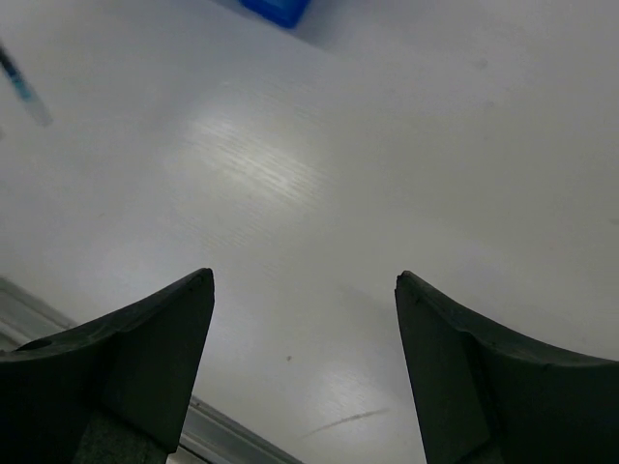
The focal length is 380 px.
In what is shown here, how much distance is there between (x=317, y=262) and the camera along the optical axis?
1.145 ft

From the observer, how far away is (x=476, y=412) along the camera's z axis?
0.073m

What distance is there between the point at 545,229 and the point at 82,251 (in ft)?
1.428

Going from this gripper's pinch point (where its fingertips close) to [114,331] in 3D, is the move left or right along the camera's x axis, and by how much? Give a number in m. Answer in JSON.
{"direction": "left", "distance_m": 0.040}

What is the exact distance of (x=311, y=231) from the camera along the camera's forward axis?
349 mm

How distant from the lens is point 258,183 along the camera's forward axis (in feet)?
1.159

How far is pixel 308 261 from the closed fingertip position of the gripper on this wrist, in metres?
0.201

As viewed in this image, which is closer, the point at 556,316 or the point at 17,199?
the point at 556,316

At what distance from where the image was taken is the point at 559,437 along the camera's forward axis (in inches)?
2.12

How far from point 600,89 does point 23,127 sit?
0.541 m

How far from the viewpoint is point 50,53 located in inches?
14.70

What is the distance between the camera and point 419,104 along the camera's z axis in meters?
0.337

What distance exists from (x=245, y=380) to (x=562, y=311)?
0.959 feet

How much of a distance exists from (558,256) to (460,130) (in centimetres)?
13.9

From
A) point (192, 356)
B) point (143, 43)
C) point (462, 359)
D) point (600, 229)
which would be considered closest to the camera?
point (462, 359)

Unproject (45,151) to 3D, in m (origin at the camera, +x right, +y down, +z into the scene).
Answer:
(-0.273, -0.078, 0.376)

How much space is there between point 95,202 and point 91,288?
0.281 feet

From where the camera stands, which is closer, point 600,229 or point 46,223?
point 600,229

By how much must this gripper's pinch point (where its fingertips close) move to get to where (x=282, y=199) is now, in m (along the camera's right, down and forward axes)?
(-0.027, -0.046, 0.202)

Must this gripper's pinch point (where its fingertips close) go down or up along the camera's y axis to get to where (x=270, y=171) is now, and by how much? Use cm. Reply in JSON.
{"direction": "up", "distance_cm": 7.2}

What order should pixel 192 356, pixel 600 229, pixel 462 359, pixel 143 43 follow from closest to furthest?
pixel 462 359, pixel 192 356, pixel 600 229, pixel 143 43

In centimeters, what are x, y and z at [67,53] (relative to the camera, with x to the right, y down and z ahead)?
(-24.9, -17.4, 37.2)

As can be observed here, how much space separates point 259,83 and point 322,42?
6.9cm

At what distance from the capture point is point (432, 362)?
10.1 cm

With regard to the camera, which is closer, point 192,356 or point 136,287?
point 192,356

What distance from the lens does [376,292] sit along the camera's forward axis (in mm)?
344

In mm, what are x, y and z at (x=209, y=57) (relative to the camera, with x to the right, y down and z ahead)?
(-103, -162, 356)
